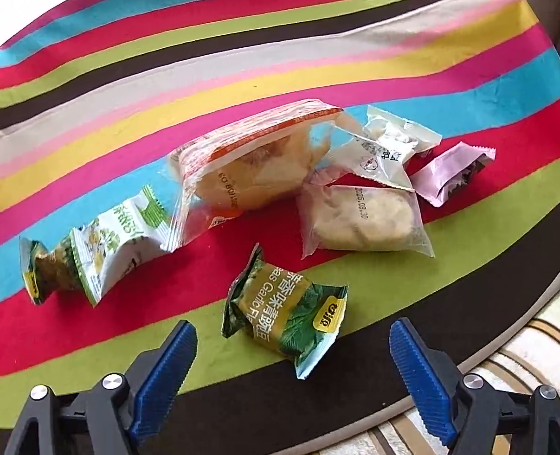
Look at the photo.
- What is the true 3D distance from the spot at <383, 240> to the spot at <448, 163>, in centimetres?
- approximately 8.0 cm
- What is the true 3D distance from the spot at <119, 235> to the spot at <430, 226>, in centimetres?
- approximately 19.3 cm
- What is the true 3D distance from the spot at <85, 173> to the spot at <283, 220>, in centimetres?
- approximately 19.4 cm
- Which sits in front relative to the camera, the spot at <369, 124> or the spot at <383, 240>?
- the spot at <383, 240>
